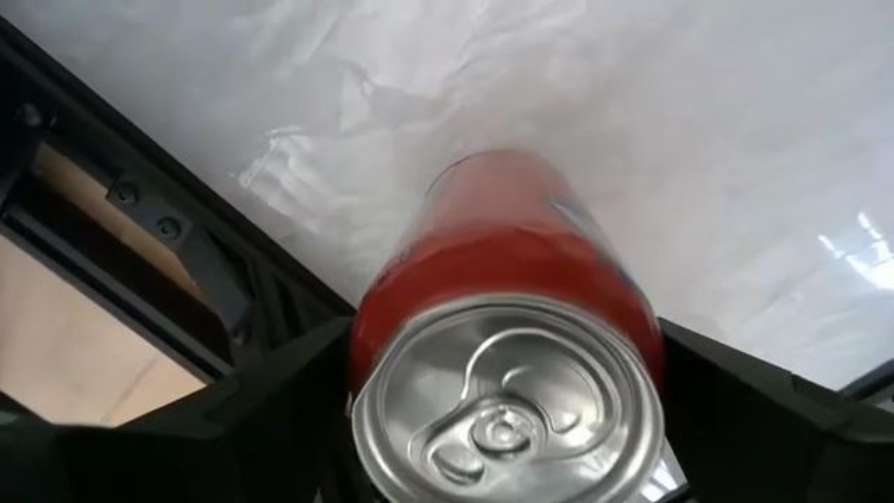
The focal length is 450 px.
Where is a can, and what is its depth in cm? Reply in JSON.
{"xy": [507, 351], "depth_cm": 7.3}
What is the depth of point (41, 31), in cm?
18.1
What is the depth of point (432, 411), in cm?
7.7
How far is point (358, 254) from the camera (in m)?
0.21
